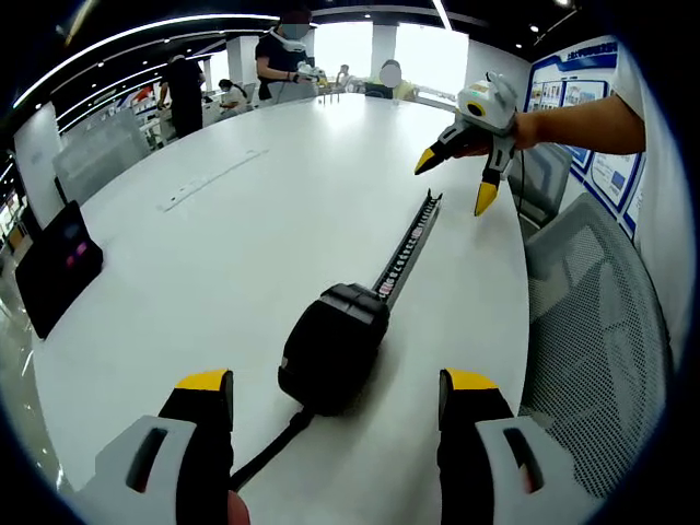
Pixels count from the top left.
Input: I want to know how far the case at pixel (333,348) is from the spot at pixel (477,347). Answer in inches.
Output: 6.6 inches.
Input: Please report the distance between the lens and the spot at pixel (237,138). Answer in inches.
Output: 24.1 inches.
Input: depth from camera for the case at pixel (333,348)
Answer in inches.
Output: 4.3 inches.
